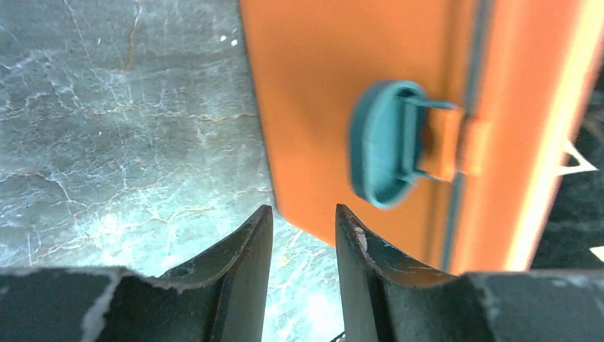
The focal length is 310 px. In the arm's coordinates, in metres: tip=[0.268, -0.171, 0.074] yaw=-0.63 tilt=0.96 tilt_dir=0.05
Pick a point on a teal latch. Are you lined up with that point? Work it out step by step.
Teal latch: at (384, 142)
Going straight down, the gripper lands at: (222, 177)
Offset right in the image ≈ 0.003 m
Offset up in the image ≈ 0.040 m
Image right, in the arm's axes = (cos(yaw), sin(yaw)) = (cos(-0.63), sin(-0.63)) = (0.808, -0.589)
Image up, in the arm's axes = (-sin(yaw), cos(yaw)) = (0.589, 0.808)
Move = offset right * image right + offset up * image up = 0.003 * (0.808, -0.589) + 0.040 * (0.589, 0.808) = (0.026, 0.031) m
Goal = tip + move = (0.268, -0.171) + (0.026, 0.031) = (0.294, -0.140) m
Distance to move = sqrt(0.026^2 + 0.031^2) = 0.040 m
Lined up (within 0.02 m)? 0.040 >= 0.02, so no
